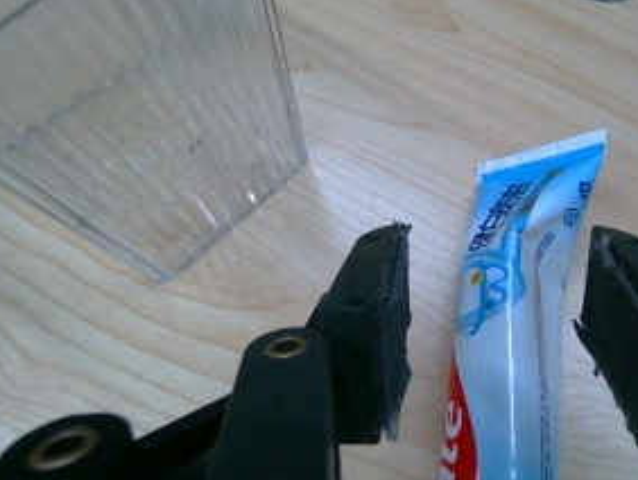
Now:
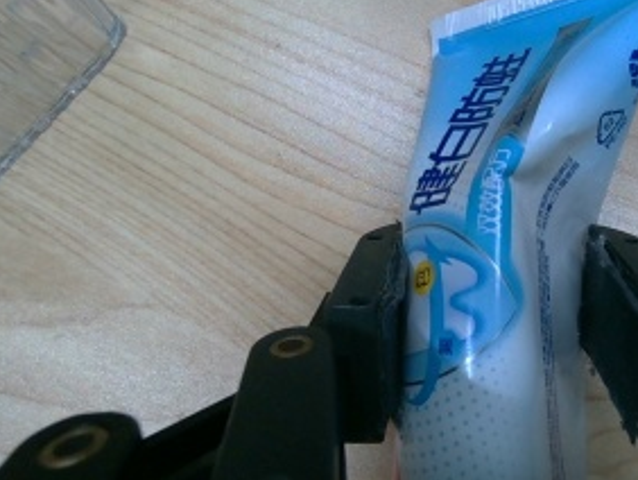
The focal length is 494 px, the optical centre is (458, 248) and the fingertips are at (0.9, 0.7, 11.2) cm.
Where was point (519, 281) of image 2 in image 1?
[524, 280]
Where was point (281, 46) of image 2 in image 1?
[391, 171]
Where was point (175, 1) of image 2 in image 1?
[335, 144]
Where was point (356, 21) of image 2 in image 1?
[433, 161]
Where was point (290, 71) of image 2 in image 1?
[396, 184]
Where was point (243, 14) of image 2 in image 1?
[372, 154]
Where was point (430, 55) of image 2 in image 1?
[476, 182]
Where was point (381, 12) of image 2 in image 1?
[448, 158]
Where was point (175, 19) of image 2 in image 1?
[334, 153]
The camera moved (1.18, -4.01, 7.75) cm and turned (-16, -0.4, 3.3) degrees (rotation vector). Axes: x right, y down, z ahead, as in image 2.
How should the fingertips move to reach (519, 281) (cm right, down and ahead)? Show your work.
In image 1: (524, 280)
Lens distortion: small
Corrected for the turn = (524, 280) rotated by (16, 0.4, -3.3) degrees = (527, 136)
Disparity in y = 136 − 281 = -145 px
Pixels from centre = 136 − 248 = -112 px
Depth = (focal length × move down − pixels from centre × move ahead) / disparity = (494 × (-4.01) − (-112) × 7.75) / (-145) = (-1980.94 − (-868)) / (-145) = -1112.94 / (-145) = 7.7 cm
Right of the camera = (x − centre x) × depth / focal length = (519 − 458) × 7.7 / 494 = 1.0 cm
Down from the camera = (y − centre y) × depth / focal length = (281 − 248) × 7.7 / 494 = 0.5 cm
From the fingertips = (right, down, depth) − fingertips = (1.0, 0.5, 7.7) − (0.9, 0.7, 11.2) = (0.1, -0.2, -3.5) cm
Would closing now pinch that exact spot? maybe
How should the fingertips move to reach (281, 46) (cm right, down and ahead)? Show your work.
In image 1: (391, 171)
Lens distortion: small
Corrected for the turn = (391, 171) rotated by (16, 0.4, -3.3) degrees = (380, 24)
Disparity in x = 380 − 281 = 99 px
Pixels from centre = 380 − 458 = -78 px
Depth = (focal length × move right − pixels from centre × move ahead) / disparity = (494 × 1.18 − (-78) × 7.75) / 99 = (582.92 − (-604.5)) / 99 = 1187.42 / 99 = 12.0 cm
Right of the camera = (x − centre x) × depth / focal length = (281 − 458) × 12.0 / 494 = -4.3 cm
Down from the camera = (y − centre y) × depth / focal length = (46 − 248) × 12.0 / 494 = -4.9 cm
From the fingertips = (right, down, depth) − fingertips = (-4.3, -4.9, 12.0) − (0.9, 0.7, 11.2) = (-5.2, -5.6, 0.8) cm
Would closing now pinch that exact spot? no
